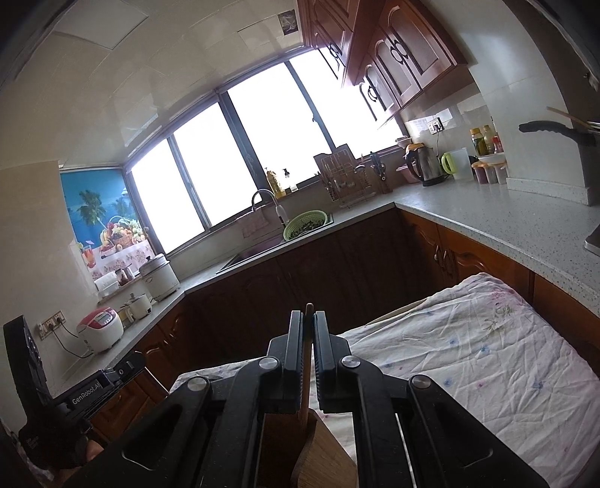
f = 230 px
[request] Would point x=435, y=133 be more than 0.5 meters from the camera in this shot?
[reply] yes
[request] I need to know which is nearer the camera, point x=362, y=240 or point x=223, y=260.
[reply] point x=362, y=240
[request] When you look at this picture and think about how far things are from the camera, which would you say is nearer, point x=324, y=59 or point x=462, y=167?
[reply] point x=462, y=167
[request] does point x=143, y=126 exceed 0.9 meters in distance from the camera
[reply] yes
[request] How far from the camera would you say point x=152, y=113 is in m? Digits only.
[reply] 1.40
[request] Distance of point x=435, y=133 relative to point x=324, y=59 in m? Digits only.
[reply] 1.04
